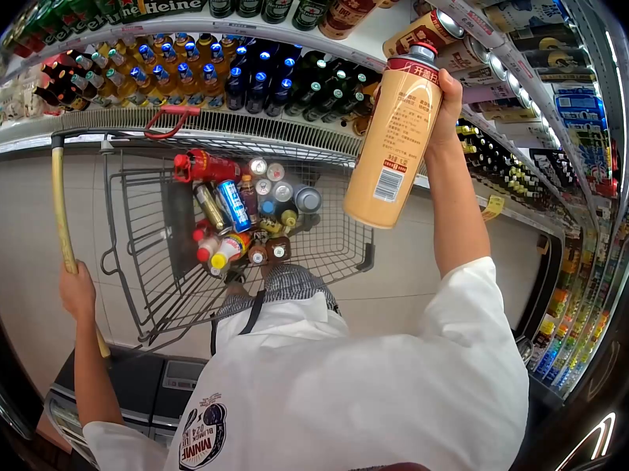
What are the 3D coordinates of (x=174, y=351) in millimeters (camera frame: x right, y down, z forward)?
(-1026, 855, 1404)

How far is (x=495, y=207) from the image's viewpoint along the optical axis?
1.20 m

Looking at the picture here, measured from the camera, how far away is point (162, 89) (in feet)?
1.57

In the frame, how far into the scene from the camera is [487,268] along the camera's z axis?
0.28 metres

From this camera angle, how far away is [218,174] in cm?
65.8

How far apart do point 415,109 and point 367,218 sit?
0.15 metres

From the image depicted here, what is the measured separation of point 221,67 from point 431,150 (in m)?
0.60

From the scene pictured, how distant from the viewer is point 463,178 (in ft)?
0.96

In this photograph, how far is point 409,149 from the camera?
24.8cm

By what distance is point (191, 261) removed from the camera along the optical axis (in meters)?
0.66

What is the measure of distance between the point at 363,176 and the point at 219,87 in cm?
54.5

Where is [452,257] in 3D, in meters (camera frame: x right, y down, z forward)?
(0.204, 0.033, 0.315)

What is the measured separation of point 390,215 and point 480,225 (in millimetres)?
150

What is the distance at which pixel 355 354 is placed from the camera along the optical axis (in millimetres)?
245

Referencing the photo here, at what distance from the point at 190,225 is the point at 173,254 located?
4.73 inches

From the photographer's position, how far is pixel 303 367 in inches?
9.87

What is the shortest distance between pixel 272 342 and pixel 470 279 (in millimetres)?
313

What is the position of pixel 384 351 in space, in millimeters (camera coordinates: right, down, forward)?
(78, 130, 238)
